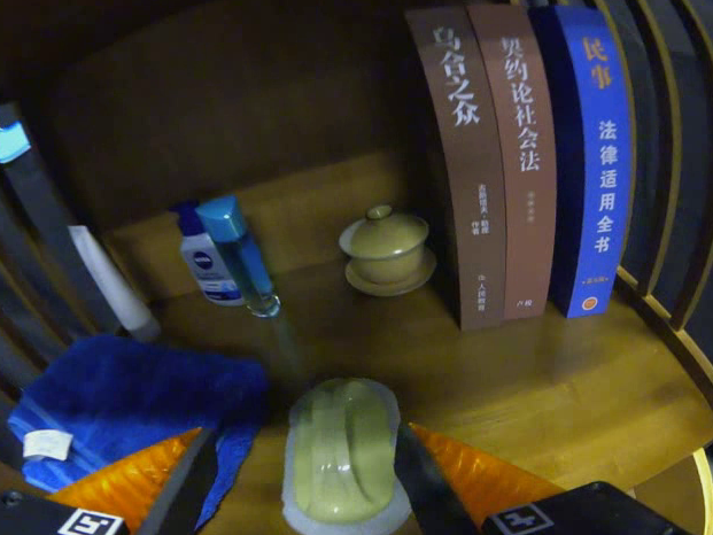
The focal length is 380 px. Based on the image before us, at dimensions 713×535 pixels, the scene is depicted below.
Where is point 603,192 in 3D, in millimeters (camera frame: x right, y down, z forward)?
(167, -59, 208)

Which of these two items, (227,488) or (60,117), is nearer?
(227,488)

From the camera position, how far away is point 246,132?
0.344 metres

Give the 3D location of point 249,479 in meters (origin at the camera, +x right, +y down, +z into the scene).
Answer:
(-0.067, 0.162, 0.205)

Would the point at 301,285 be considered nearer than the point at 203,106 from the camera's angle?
No

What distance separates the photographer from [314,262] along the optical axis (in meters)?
0.433

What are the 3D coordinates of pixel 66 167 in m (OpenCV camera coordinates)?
(-0.332, -0.144, 0.328)

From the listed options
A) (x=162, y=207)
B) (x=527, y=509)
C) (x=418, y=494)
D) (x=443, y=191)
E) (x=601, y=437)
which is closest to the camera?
(x=527, y=509)

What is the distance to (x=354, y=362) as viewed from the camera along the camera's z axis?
28.9 centimetres

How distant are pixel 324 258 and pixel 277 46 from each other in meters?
0.272

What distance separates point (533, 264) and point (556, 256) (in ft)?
0.096

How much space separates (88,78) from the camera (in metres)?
0.279

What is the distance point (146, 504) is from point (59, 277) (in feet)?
1.114

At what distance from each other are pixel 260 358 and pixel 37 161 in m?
0.347

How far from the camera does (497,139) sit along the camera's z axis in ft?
0.676

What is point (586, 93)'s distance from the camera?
17.0cm

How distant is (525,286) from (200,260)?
301 millimetres

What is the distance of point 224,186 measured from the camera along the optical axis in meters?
0.373

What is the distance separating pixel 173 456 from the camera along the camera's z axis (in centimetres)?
10.3

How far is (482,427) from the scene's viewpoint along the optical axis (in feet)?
0.694

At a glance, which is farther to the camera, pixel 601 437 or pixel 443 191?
pixel 443 191

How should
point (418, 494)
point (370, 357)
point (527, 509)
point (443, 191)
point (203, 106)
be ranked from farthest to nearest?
point (203, 106)
point (370, 357)
point (443, 191)
point (418, 494)
point (527, 509)

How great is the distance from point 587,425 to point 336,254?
326 millimetres
